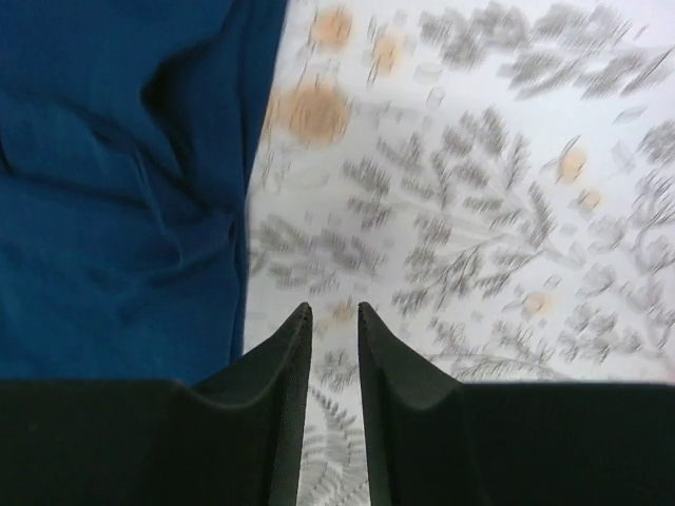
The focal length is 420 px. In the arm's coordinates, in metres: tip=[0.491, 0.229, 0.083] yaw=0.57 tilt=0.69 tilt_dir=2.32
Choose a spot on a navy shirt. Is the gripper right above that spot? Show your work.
Navy shirt: pixel (116, 190)
Spot straight below the gripper: (353, 270)
Error right in the image ≈ -0.112 m
Error up in the image ≈ 0.041 m
Image right, in the arm's axes = (cos(yaw), sin(yaw)) = (cos(0.57), sin(0.57)) = (0.842, 0.540)
Image up, in the arm's axes = (-sin(yaw), cos(yaw)) = (-0.540, 0.842)
Move = error right * image right + error up * image up = -0.112 * (0.842, 0.540) + 0.041 * (-0.540, 0.842) = (-0.116, -0.026) m
Goal = tip + move = (0.491, 0.229) + (-0.116, -0.026) = (0.375, 0.203) m
Distance to move = sqrt((-0.116)^2 + (-0.026)^2) = 0.119 m
Lined up (within 0.02 m)? 0.119 >= 0.02, so no
